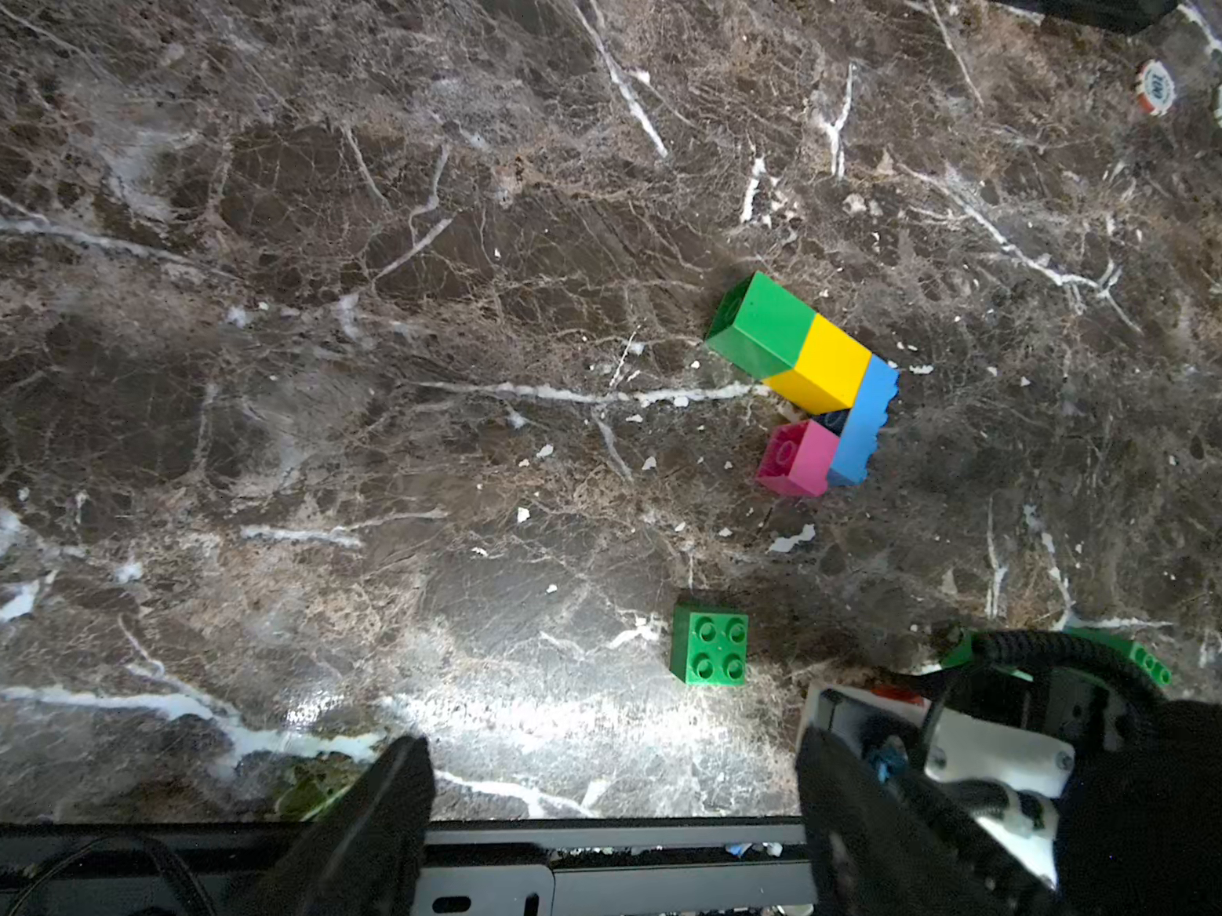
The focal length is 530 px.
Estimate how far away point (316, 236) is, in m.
0.235
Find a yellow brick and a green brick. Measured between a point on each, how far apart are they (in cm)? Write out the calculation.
Yellow brick: at (820, 383), depth ≈ 26.7 cm
Green brick: at (711, 632), depth ≈ 25.3 cm
Difference in the image plane ≈ 12.8 cm
Depth difference = 26.7 − 25.3 = 1.4 cm
Straight-line distance = √(difference in the image plane² + depth difference²) = √(12.8² + 1.4²) = 12.9 cm
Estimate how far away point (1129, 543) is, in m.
0.366
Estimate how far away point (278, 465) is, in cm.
22.5
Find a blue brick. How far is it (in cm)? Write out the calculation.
Position in the image: (878, 387)
Edges: (841, 485), (887, 364)
Span in the image = √((887 − 841)² + (485 − 364)²) = 129 px
Actual span ≈ 6.7 cm
Depth = focal length × actual span / span in the image = 530 × 6.7 / 129 = 27.5 cm
